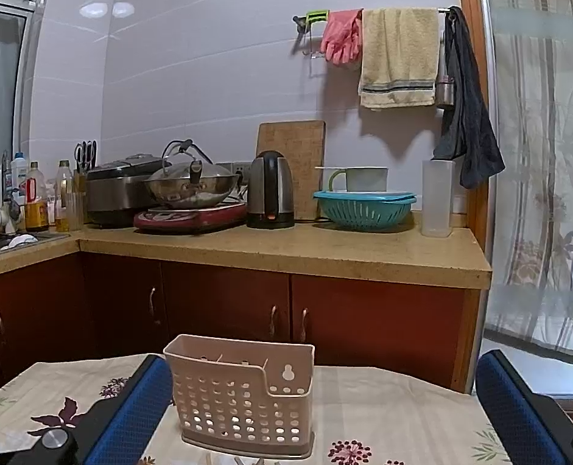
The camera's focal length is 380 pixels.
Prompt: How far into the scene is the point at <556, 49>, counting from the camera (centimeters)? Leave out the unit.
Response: 107.2

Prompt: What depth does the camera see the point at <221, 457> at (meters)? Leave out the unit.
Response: 0.425

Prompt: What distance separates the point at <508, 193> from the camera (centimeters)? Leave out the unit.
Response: 124.1

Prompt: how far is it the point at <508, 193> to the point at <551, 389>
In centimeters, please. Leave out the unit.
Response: 89.1

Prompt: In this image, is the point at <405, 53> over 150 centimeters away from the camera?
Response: No.

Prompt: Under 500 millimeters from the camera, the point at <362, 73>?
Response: No.

